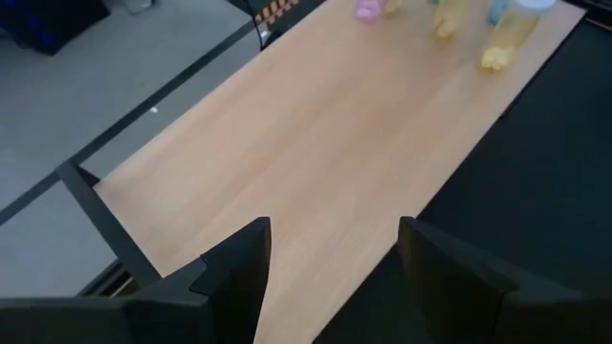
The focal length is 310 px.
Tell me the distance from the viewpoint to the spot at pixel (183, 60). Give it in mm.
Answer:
1724 mm
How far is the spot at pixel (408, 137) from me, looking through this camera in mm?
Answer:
234 mm
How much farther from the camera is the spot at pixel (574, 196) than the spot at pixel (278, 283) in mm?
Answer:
150 mm
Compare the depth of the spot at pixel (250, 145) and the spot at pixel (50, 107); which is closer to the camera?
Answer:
the spot at pixel (250, 145)
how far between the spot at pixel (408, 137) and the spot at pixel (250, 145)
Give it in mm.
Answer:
122 mm
